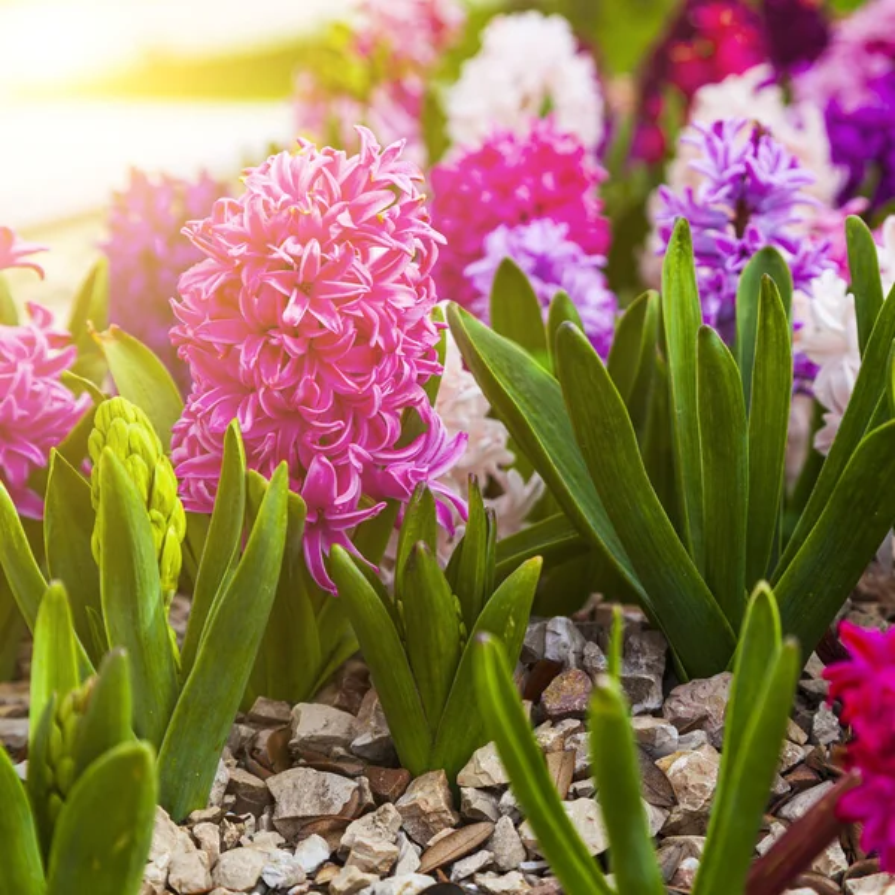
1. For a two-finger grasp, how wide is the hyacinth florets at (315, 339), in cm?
Probably around 8.3 centimeters.
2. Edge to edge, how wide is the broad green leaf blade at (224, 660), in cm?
My estimate is 1.7 centimeters.
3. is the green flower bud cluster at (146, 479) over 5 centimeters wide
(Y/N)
N
